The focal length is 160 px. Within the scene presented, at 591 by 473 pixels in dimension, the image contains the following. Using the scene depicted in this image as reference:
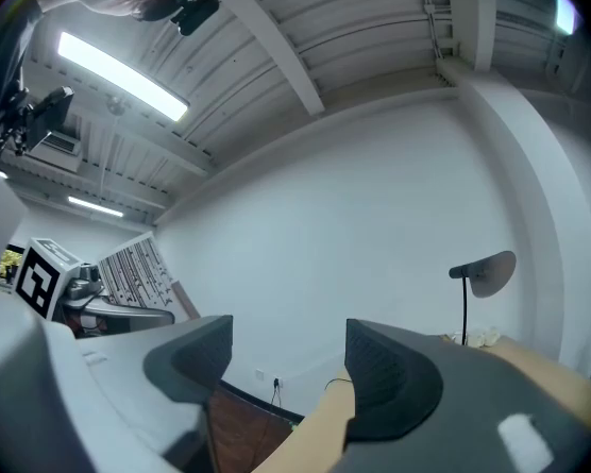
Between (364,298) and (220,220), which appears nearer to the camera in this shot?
(364,298)

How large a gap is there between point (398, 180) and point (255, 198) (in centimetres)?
124.3

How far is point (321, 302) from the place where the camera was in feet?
3.358

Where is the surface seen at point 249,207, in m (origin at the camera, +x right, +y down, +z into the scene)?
(-0.470, -0.295, 1.593)

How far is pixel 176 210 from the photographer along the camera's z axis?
2.788 m

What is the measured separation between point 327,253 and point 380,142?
2.982ft

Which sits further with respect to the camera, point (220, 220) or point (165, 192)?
point (165, 192)

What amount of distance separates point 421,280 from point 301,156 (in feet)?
4.328

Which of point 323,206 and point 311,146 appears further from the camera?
point 311,146

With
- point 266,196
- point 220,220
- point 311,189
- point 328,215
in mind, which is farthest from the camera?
point 220,220

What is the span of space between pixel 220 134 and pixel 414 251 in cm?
233.9

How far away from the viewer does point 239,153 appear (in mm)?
1770

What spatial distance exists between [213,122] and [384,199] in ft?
6.566

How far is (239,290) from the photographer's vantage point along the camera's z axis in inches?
56.09

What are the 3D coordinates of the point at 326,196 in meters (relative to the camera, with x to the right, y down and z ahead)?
(0.233, -0.300, 1.174)

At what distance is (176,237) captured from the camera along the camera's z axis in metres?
2.506

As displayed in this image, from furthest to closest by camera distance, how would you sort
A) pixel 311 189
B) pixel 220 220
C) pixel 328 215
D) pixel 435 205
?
1. pixel 220 220
2. pixel 311 189
3. pixel 328 215
4. pixel 435 205

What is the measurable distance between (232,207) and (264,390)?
188.6cm

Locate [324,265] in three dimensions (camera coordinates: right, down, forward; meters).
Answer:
(0.198, 0.193, 1.072)

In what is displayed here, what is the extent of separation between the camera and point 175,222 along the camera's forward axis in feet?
8.820

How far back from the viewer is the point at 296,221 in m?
1.266

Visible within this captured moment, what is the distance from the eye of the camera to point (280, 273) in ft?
4.060

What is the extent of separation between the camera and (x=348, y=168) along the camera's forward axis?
1.133 metres
